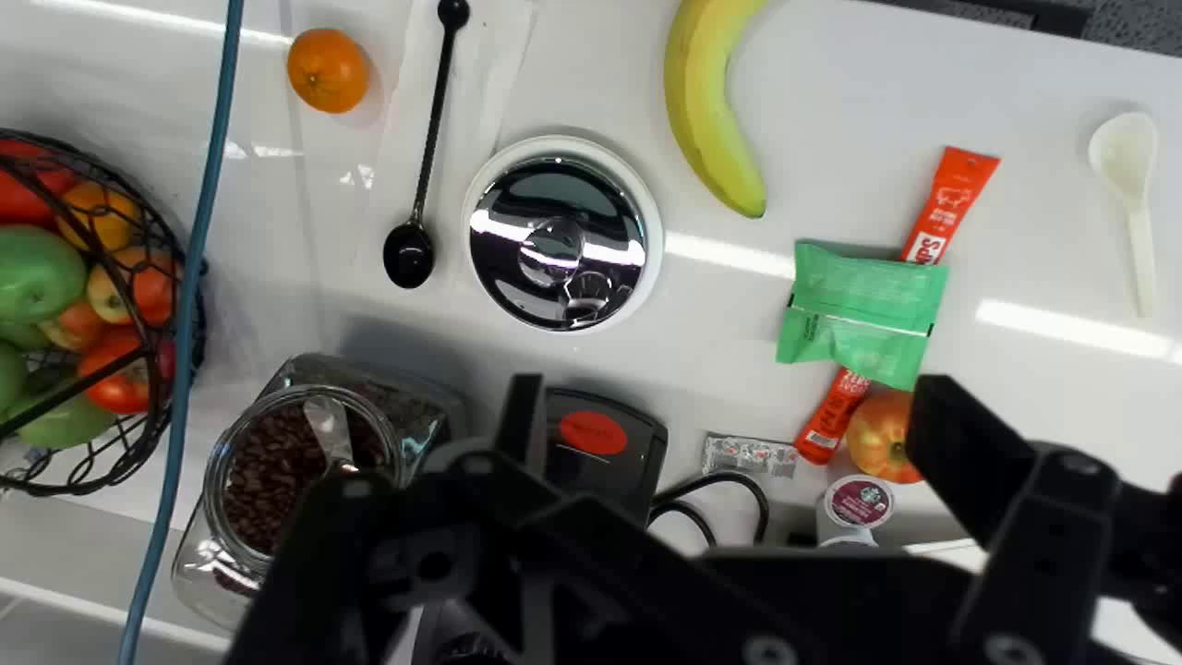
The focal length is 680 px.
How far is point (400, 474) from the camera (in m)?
0.454
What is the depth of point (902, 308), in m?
0.461
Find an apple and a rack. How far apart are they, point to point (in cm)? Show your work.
Apple: pixel (874, 442), depth ~ 47.5 cm
Rack: pixel (73, 393), depth ~ 43.3 cm
Gap in the image plane ~ 53.1 cm
Depth gap = 47.5 - 43.3 = 4.2 cm
Straight-line distance = sqrt(gap in the image plane**2 + depth gap**2) = sqrt(53.1**2 + 4.2**2) = 53.3 cm
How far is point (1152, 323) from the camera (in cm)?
46.0
